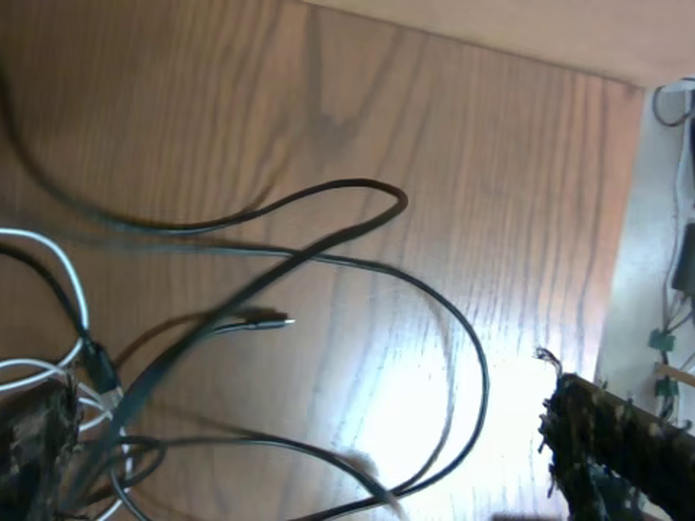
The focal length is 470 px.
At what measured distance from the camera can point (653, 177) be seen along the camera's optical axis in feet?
4.62

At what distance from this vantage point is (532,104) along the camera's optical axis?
1.180 feet

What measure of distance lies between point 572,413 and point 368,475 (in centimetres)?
28.4

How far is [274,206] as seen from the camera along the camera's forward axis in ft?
1.03

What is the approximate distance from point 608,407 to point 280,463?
28.5 cm

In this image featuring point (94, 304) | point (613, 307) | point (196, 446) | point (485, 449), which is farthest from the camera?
point (613, 307)

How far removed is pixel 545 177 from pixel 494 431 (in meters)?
0.20

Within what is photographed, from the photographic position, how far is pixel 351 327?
1.094ft

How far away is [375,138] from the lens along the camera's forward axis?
1.084ft

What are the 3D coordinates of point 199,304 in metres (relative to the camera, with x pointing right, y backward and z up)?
(-0.099, -0.305, -0.029)

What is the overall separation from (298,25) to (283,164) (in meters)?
0.09

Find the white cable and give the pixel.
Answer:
(51, 243)

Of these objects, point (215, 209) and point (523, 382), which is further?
point (523, 382)

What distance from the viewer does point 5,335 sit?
275 mm

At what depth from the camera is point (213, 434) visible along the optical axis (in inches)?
12.30

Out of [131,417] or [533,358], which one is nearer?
[131,417]

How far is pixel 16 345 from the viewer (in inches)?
10.92

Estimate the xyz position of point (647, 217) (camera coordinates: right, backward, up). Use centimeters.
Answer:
(84.8, -141.1, 12.2)
